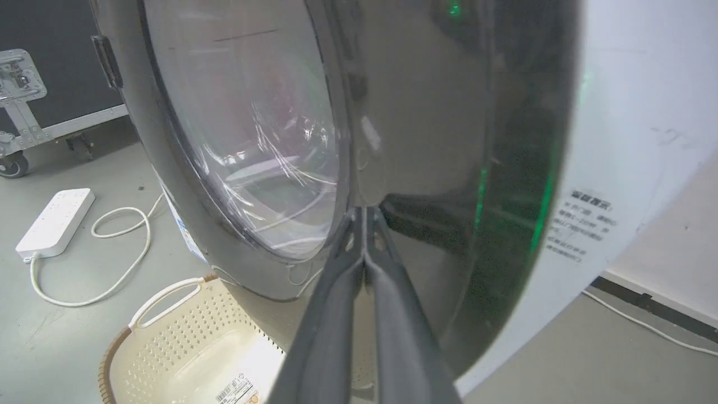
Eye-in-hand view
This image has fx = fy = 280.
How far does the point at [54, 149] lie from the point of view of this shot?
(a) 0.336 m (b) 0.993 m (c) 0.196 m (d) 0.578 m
b
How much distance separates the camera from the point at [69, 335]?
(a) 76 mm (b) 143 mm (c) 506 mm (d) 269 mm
c
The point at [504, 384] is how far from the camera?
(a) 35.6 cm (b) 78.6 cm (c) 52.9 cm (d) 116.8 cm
c
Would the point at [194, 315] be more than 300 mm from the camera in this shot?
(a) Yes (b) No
a
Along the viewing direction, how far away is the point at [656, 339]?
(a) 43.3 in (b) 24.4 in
b
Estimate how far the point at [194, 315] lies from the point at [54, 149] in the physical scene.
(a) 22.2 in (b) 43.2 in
b
